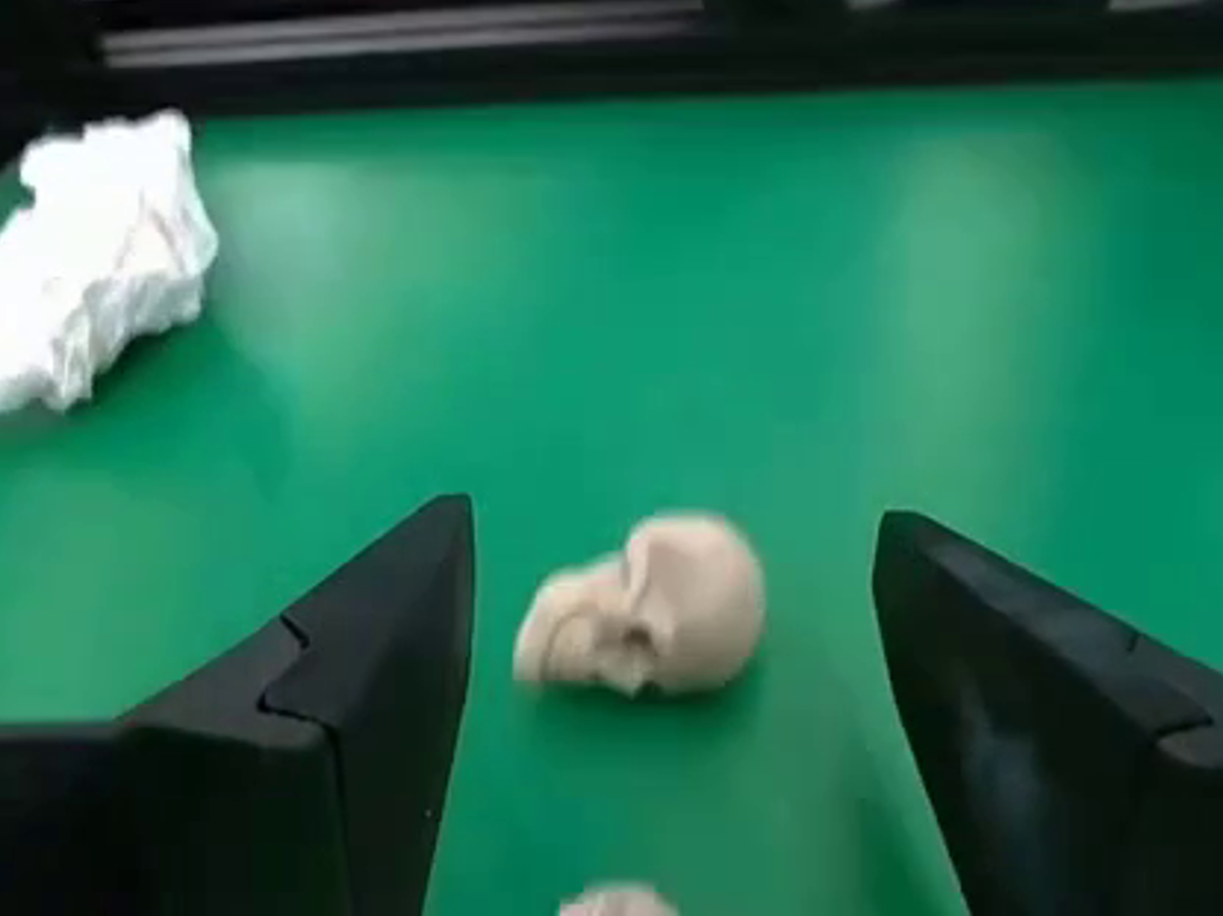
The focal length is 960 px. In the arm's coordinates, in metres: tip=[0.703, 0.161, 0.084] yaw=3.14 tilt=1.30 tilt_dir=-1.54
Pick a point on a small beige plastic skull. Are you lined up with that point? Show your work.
Small beige plastic skull: at (646, 605)
Spot straight below the gripper: (697, 680)
Gap right in the picture ≈ -0.006 m
Gap up in the picture ≈ 0.006 m
Picture right, in the arm's axes = (cos(yaw), sin(yaw)) = (cos(3.14), sin(3.14)) = (-1.000, 0.002)
Picture up, in the arm's axes = (-sin(yaw), cos(yaw)) = (-0.002, -1.000)
Move = gap right × picture right + gap up × picture up = -0.006 × (-1.000, 0.002) + 0.006 × (-0.002, -1.000) = (0.006, -0.006) m
Goal = tip + move = (0.703, 0.161) + (0.006, -0.006) = (0.709, 0.155) m
Distance to move = √(0.006² + (-0.006)²) = 0.008 m
Lined up (within 0.02 m)? 0.008 < 0.02, so yes
